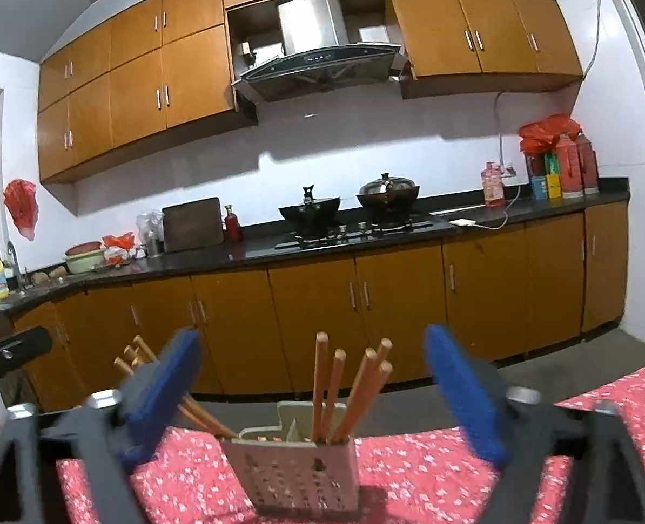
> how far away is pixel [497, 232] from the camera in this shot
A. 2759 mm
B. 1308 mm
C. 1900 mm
B. 1308 mm
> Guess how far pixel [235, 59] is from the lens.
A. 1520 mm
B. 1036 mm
A. 1520 mm
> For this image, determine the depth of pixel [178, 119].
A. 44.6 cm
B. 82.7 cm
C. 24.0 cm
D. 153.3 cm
D. 153.3 cm
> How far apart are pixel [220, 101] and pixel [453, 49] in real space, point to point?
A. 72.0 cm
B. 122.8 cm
B. 122.8 cm
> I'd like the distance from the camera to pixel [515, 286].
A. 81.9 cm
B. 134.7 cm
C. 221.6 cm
B. 134.7 cm
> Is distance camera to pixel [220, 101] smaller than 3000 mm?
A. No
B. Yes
B. Yes
